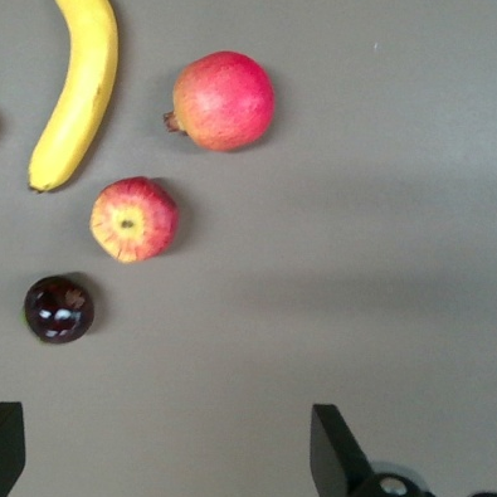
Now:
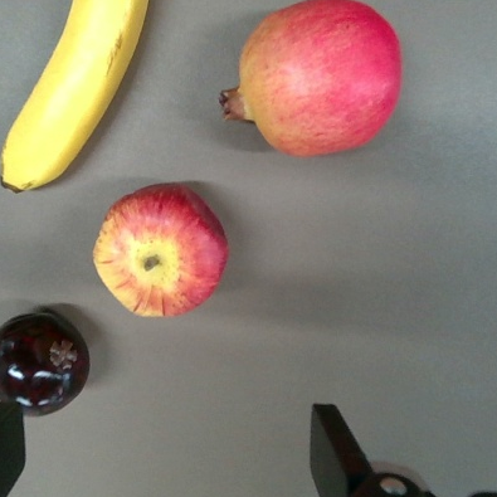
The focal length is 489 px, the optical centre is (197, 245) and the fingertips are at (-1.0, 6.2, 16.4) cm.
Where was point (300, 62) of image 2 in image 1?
[201, 90]
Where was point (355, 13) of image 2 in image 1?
[233, 59]
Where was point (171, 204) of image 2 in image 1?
[136, 185]
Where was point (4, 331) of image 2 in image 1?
[34, 286]
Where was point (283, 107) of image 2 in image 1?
[196, 118]
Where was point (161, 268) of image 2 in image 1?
[133, 227]
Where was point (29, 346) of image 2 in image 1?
[52, 294]
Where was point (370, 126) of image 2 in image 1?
[252, 125]
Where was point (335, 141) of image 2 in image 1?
[232, 136]
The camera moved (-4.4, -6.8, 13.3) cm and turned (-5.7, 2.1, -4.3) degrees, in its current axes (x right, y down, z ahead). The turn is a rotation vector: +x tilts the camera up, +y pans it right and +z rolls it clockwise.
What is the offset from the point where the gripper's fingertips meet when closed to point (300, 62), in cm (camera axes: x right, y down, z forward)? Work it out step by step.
In image 1: (201, 90)
Lens distortion: small
Without the rotation = (201, 90) rotated by (5.7, -2.1, 4.3) degrees = (197, 35)
Disparity in x = 197 − 300 = -103 px
Pixels from centre = 197 − 197 = 0 px
Depth = (focal length × move right − pixels from centre × move ahead) / disparity = (489 × (-4.4) − 0 × 13.3) / (-103) = (-2151.6 − 0) / (-103) = -2151.6 / (-103) = 20.9 cm
Right of the camera = (x − centre x) × depth / focal length = (300 − 197) × 20.9 / 489 = 4.4 cm
Down from the camera = (y − centre y) × depth / focal length = (62 − 245) × 20.9 / 489 = -7.8 cm
From the fingertips = (right, down, depth) − fingertips = (4.4, -7.8, 20.9) − (-1.0, 6.2, 16.4) = (5.4, -14.0, 4.5) cm
Would the fingertips close on that exact spot? no
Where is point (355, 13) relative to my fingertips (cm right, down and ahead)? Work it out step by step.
In image 1: (233, 59)
Lens distortion: small
Without the rotation = (233, 59) rotated by (5.7, -2.1, 4.3) degrees = (232, 4)
Disparity in x = 232 − 355 = -123 px
Pixels from centre = 232 − 197 = 35 px
Depth = (focal length × move right − pixels from centre × move ahead) / disparity = (489 × (-4.4) − 35 × 13.3) / (-123) = (-2151.6 − 465.5) / (-123) = -2617.1 / (-123) = 21.3 cm
Right of the camera = (x − centre x) × depth / focal length = (355 − 197) × 21.3 / 489 = 6.9 cm
Down from the camera = (y − centre y) × depth / focal length = (13 − 245) × 21.3 / 489 = -10.1 cm
From the fingertips = (right, down, depth) − fingertips = (6.9, -10.1, 21.3) − (-1.0, 6.2, 16.4) = (7.9, -16.3, 4.9) cm
Would the fingertips close on that exact spot? no
